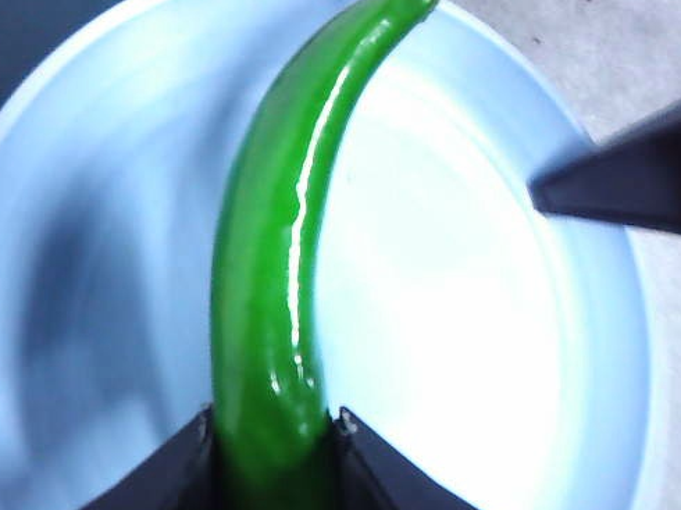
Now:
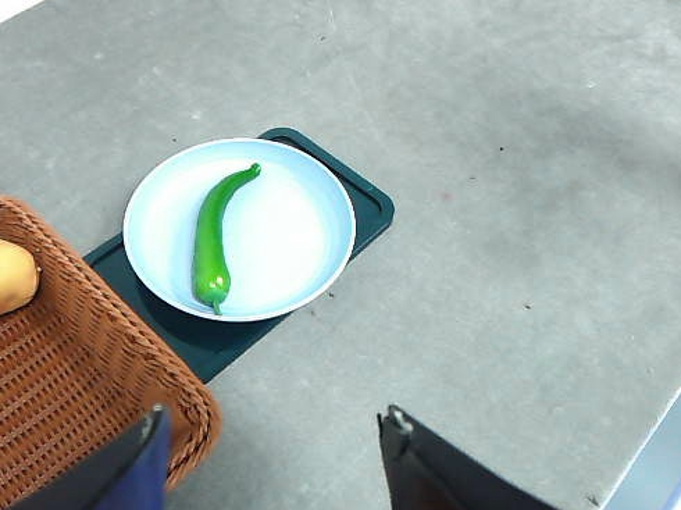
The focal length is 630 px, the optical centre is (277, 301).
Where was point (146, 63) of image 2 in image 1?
out of view
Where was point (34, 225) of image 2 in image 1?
out of view
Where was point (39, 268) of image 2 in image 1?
out of view
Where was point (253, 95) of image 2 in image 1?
out of view
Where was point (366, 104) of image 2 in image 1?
out of view
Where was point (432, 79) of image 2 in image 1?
out of view
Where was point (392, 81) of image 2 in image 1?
out of view
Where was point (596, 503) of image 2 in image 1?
out of view
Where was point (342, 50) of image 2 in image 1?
out of view
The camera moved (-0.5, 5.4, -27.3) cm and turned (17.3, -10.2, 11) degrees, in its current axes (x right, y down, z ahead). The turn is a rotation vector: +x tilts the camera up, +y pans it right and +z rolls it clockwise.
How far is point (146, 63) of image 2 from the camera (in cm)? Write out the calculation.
Same point in image 1: out of view, so can't triangulate
Depth by eye: about 71.0 cm
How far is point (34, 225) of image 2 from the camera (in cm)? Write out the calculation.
Same point in image 1: out of view, so can't triangulate
Depth by eye: about 50.3 cm
